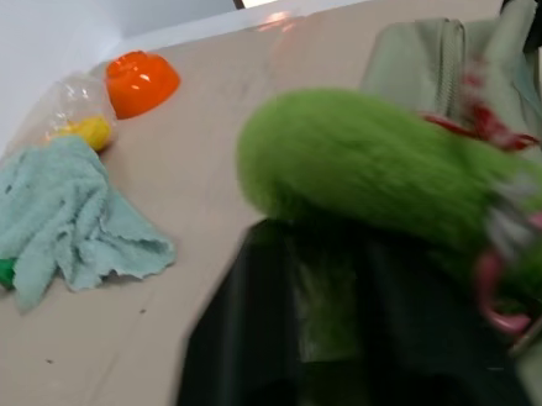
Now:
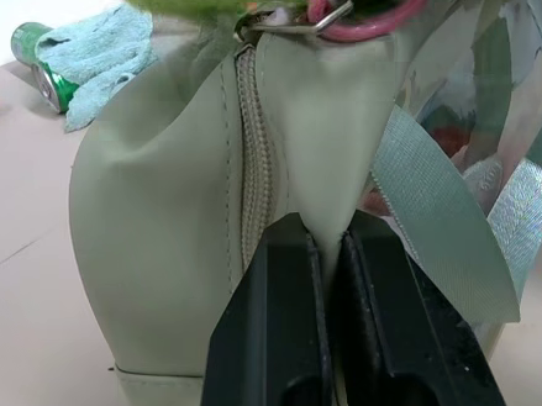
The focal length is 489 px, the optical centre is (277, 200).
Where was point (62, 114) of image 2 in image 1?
[9, 291]
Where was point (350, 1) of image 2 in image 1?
moved
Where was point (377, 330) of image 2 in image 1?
on the gripper
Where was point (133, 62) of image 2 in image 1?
[65, 211]
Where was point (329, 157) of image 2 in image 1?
out of view
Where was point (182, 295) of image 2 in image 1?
out of view
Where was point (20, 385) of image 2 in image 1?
out of view
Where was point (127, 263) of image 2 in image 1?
out of view
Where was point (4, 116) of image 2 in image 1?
out of view
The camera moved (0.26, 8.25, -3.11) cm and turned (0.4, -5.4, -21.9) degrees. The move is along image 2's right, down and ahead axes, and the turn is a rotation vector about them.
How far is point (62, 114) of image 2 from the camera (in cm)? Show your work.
Match in image 1: (9, 291)
Lens distortion: small
Without the rotation = (9, 291) rotated by (-0.4, 5.4, 21.9) degrees = (51, 197)
Parallax in y = 197 - 114 = 83 px
Pixels from centre = 197 - 200 = -3 px
Depth = (focal length · move down - pixels from centre · move ahead) / parallax = (489 · 8.25 - (-3) · (-3.11)) / 83 = (4034.25 - 9.33) / 83 = 4024.92 / 83 = 48.5 cm
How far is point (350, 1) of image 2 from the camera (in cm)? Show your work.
Match in image 1: it moved, so can't triangulate
Estimated depth ≈ 8.8 cm
